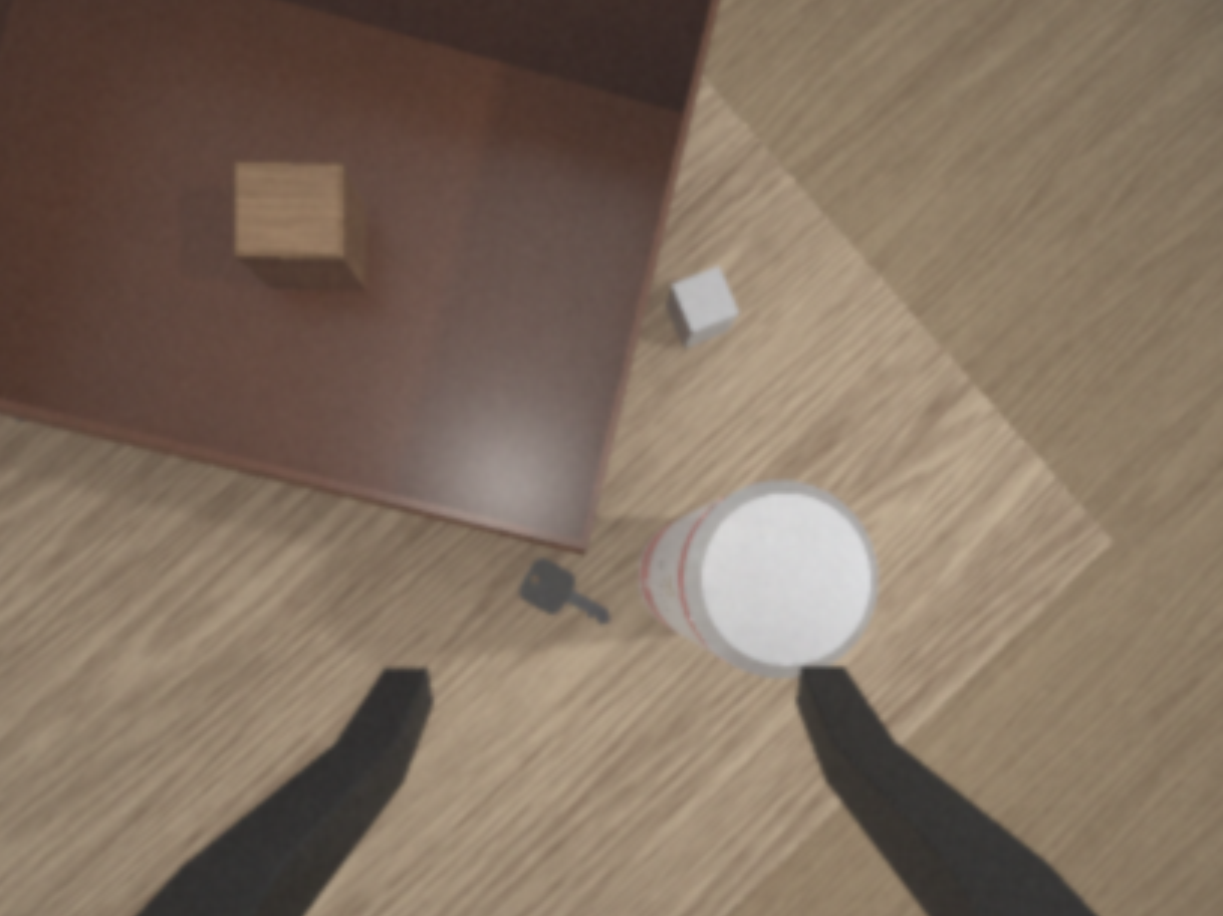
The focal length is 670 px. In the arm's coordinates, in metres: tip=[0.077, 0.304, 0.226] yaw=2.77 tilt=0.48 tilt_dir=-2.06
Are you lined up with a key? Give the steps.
Key: pixel (558, 592)
Spot straight below the gripper: (592, 623)
Error right in the picture: about -0.014 m
Error up in the picture: about 0.015 m
Picture right, in the arm's axes = (cos(yaw), sin(yaw)) = (cos(2.77), sin(2.77)) = (-0.932, 0.363)
Picture up, in the arm's axes = (-sin(yaw), cos(yaw)) = (-0.363, -0.932)
Move = error right * picture right + error up * picture up = -0.014 * (-0.932, 0.363) + 0.015 * (-0.363, -0.932) = (0.008, -0.019) m
New position = tip + move = (0.077, 0.304) + (0.008, -0.019) = (0.085, 0.285) m
Length of the move = sqrt(0.008^2 + (-0.019)^2) = 0.021 m
Lined up (within 0.02 m)? 0.021 >= 0.02, so no
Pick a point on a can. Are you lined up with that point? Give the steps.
Can: pixel (763, 577)
Spot straight below the gripper: (592, 623)
Error right in the picture: about 0.042 m
Error up in the picture: about 0.023 m
Picture right, in the arm's axes = (cos(yaw), sin(yaw)) = (cos(2.77), sin(2.77)) = (-0.932, 0.363)
Picture up, in the arm's axes = (-sin(yaw), cos(yaw)) = (-0.363, -0.932)
Move = error right * picture right + error up * picture up = 0.042 * (-0.932, 0.363) + 0.023 * (-0.363, -0.932) = (-0.047, -0.006) m
New position = tip + move = (0.077, 0.304) + (-0.047, -0.006) = (0.030, 0.298) m
Length of the move = sqrt((-0.047)^2 + (-0.006)^2) = 0.047 m
Lined up (within 0.02 m)? 0.047 >= 0.02, so no
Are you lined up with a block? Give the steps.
Block: pixel (700, 308)
Spot straight below the gripper: (592, 623)
Error right in the picture: about 0.046 m
Error up in the picture: about 0.137 m
Picture right, in the arm's axes = (cos(yaw), sin(yaw)) = (cos(2.77), sin(2.77)) = (-0.932, 0.363)
Picture up, in the arm's axes = (-sin(yaw), cos(yaw)) = (-0.363, -0.932)
Move = error right * picture right + error up * picture up = 0.046 * (-0.932, 0.363) + 0.137 * (-0.363, -0.932) = (-0.093, -0.111) m
New position = tip + move = (0.077, 0.304) + (-0.093, -0.111) = (-0.016, 0.193) m
Length of the move = sqrt((-0.093)^2 + (-0.111)^2) = 0.145 m
Lined up (within 0.02 m)? 0.145 >= 0.02, so no
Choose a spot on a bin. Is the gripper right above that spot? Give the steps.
Bin: pixel (115, 218)
Spot straight below the gripper: (592, 623)
Error right in the picture: about -0.208 m
Error up in the picture: about 0.179 m
Picture right, in the arm's axes = (cos(yaw), sin(yaw)) = (cos(2.77), sin(2.77)) = (-0.932, 0.363)
Picture up, in the arm's axes = (-sin(yaw), cos(yaw)) = (-0.363, -0.932)
Move = error right * picture right + error up * picture up = -0.208 * (-0.932, 0.363) + 0.179 * (-0.363, -0.932) = (0.129, -0.242) m
New position = tip + move = (0.077, 0.304) + (0.129, -0.242) = (0.206, 0.062) m
Length of the move = sqrt(0.129^2 + (-0.242)^2) = 0.274 m
Lined up (within 0.02 m)? 0.274 >= 0.02, so no
